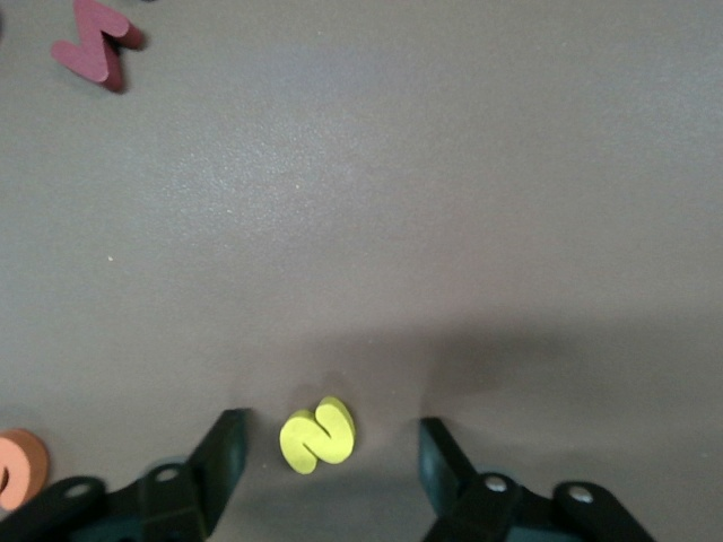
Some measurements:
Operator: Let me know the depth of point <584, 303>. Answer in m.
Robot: 0.144
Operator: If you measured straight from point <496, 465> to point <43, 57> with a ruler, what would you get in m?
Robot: 0.219
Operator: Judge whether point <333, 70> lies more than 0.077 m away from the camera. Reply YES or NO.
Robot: YES
